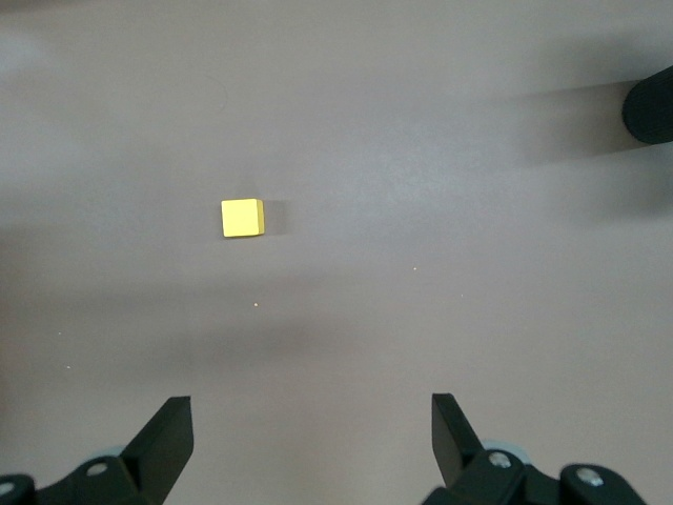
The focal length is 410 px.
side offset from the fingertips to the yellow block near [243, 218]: 12 cm left
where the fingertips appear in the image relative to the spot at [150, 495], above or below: above
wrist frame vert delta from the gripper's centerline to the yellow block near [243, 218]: 6 cm up
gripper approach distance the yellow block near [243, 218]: 41 cm
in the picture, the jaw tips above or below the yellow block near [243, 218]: below
